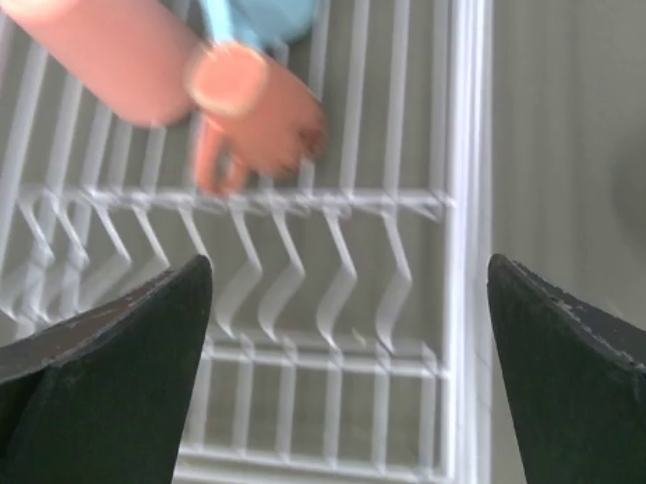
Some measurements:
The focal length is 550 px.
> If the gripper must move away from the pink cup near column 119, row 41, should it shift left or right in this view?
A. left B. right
B.
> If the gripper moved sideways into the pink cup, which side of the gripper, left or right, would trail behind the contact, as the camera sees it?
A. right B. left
A.
